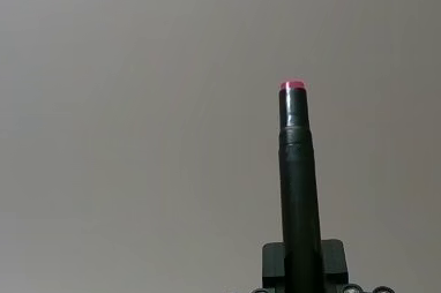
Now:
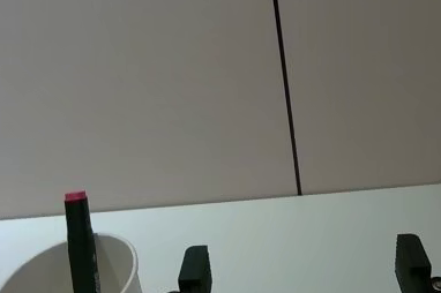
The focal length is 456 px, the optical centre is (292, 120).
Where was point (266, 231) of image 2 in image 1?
out of view
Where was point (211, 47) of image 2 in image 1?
[387, 192]
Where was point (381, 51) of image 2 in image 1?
out of view
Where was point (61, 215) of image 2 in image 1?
out of view
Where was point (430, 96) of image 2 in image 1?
out of view
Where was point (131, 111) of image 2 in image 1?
hidden
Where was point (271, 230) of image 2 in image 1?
out of view
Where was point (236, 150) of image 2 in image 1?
out of view
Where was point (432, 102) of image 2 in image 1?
out of view
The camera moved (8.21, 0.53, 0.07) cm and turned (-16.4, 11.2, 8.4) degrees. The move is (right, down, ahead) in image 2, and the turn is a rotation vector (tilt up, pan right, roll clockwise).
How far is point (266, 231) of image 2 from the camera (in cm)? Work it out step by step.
Match in image 1: out of view, so can't triangulate
Estimated depth: about 47.8 cm
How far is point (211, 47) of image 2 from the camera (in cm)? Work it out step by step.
Match in image 1: (387, 192)
Lens distortion: small
With the camera's turn undone = (387, 192) rotated by (16.4, -11.2, -8.4) degrees = (296, 53)
Shift in x = 296 - 211 = 85 px
Pixels from centre = 296 - 292 = 4 px
Depth = (focal length * move right - pixels from centre * move ahead) / shift = (456 * 8.21 - 4 * 0.07) / 85 = (3743.76 - 0.28) / 85 = 3743.48 / 85 = 44.0 cm
